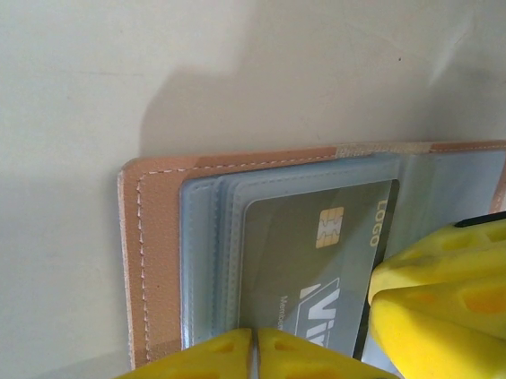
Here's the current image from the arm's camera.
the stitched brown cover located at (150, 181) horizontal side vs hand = left
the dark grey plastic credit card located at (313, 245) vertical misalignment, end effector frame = 0.024 m up
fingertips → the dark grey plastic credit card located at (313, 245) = 0.031 m
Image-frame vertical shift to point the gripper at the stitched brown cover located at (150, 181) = up
